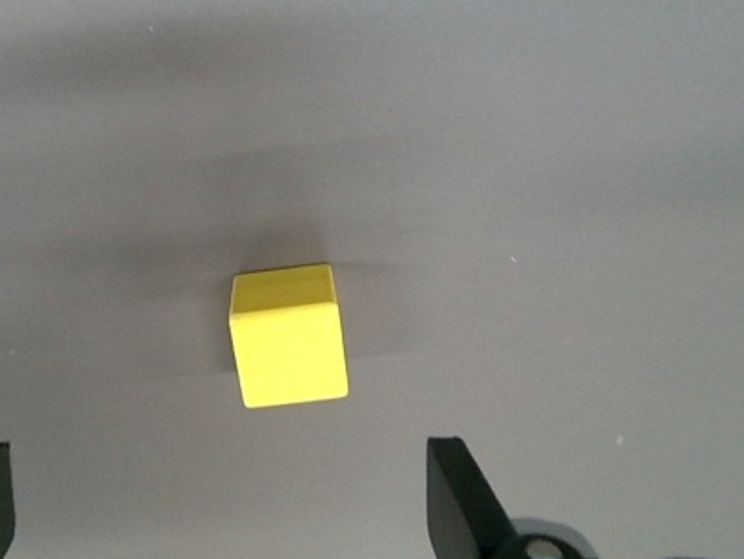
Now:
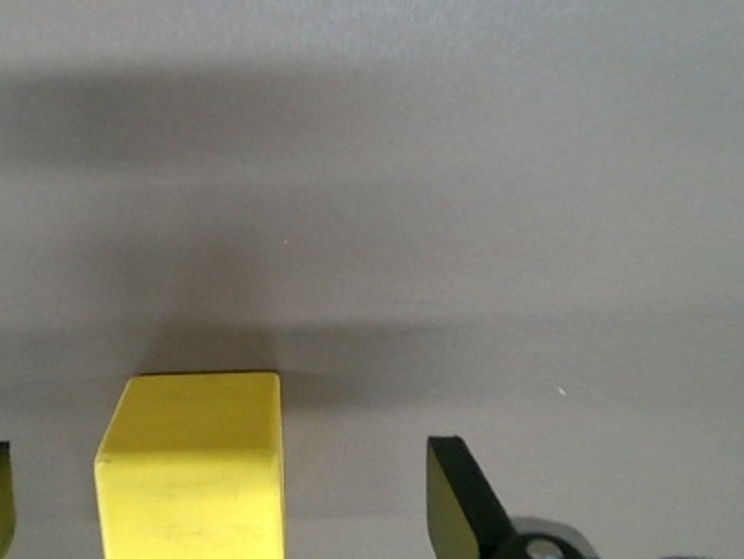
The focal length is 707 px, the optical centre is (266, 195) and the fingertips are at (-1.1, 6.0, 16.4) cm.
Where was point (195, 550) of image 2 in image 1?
[292, 367]
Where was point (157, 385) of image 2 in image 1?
[254, 277]
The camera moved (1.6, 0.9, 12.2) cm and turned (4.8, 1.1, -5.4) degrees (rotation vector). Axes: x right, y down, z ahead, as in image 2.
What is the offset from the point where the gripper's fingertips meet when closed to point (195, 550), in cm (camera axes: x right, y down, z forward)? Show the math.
Match in image 1: (292, 367)
Lens distortion: small
With the camera's turn undone = (292, 367) rotated by (-4.8, -1.1, 5.4) degrees = (259, 432)
Disparity in y = 432 - 550 = -118 px
Pixels from centre = 432 - 195 = 237 px
Depth = (focal length * move down - pixels from centre * move ahead) / disparity = (707 * 0.9 - 237 * 12.2) / (-118) = (636.3 - 2891.4) / (-118) = -2255.1 / (-118) = 19.1 cm
Right of the camera = (x - centre x) * depth / focal length = (195 - 266) * 19.1 / 707 = -1.9 cm
Down from the camera = (y - centre y) * depth / focal length = (550 - 195) * 19.1 / 707 = 9.6 cm
From the fingertips = (right, down, depth) - fingertips = (-1.9, 9.6, 19.1) - (-1.1, 6.0, 16.4) = (-0.8, 3.6, 2.7) cm
Is that point where the fingertips would close? no
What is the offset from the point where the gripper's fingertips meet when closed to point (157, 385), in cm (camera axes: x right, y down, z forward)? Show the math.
Match in image 1: (254, 277)
Lens distortion: small
With the camera's turn undone = (254, 277) rotated by (-4.8, -1.1, 5.4) degrees = (230, 336)
Disparity in x = 230 - 157 = 73 px
Pixels from centre = 230 - 266 = -36 px
Depth = (focal length * move right - pixels from centre * move ahead) / disparity = (707 * 1.6 - (-36) * 12.2) / 73 = (1131.2 - (-439.2)) / 73 = 1570.4 / 73 = 21.5 cm
Right of the camera = (x - centre x) * depth / focal length = (157 - 266) * 21.5 / 707 = -3.3 cm
Down from the camera = (y - centre y) * depth / focal length = (385 - 195) * 21.5 / 707 = 5.8 cm
From the fingertips = (right, down, depth) - fingertips = (-3.3, 5.8, 21.5) - (-1.1, 6.0, 16.4) = (-2.2, -0.2, 5.1) cm
Is that point where the fingertips would close? no
